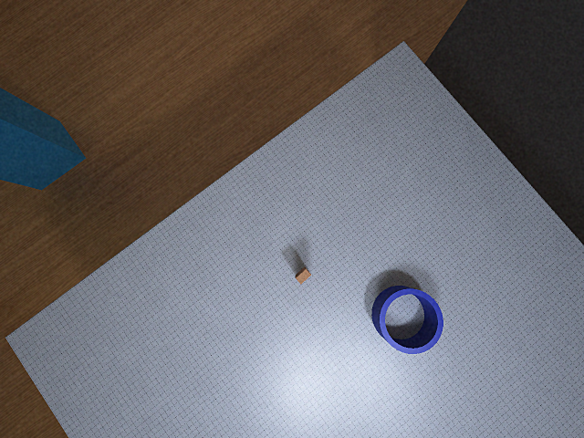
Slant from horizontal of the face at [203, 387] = 0°
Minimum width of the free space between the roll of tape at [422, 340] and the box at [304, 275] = 11cm
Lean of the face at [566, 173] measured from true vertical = 0°
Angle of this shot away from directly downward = 6°
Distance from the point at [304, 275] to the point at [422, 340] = 20cm
